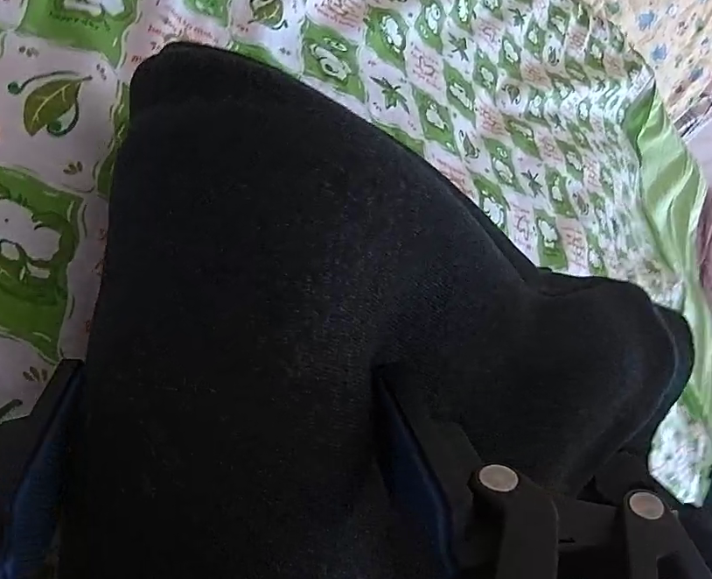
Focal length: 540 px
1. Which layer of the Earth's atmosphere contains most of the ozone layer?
Most of the ozone layer lies within the stratosphere.
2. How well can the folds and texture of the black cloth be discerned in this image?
Poorly; the black areas are very dark.
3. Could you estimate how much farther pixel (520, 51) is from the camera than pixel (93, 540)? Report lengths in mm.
383mm.
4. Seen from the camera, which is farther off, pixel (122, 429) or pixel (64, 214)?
Pixel (64, 214).
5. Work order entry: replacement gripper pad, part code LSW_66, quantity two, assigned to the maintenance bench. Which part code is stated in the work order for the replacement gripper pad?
The stated part code is LSW_66.
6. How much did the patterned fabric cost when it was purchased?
The photo cannot show its price.
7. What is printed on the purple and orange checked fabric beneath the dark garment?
The checks are green and white, with leaves and cartoon figures.
